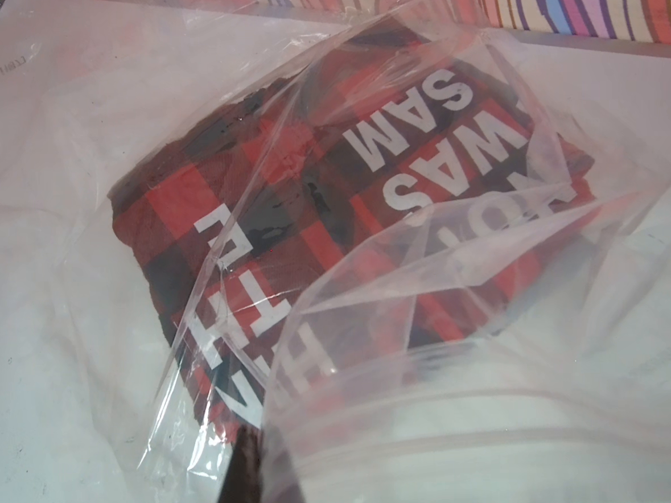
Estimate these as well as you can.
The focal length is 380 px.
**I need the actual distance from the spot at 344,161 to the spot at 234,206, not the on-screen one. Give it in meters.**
0.085 meters

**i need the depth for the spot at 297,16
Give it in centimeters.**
39.9 centimeters

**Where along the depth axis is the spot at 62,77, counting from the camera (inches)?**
13.3 inches

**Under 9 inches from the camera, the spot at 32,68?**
no

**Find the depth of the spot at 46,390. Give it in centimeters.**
25.4 centimeters

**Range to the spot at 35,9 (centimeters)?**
35.9 centimeters

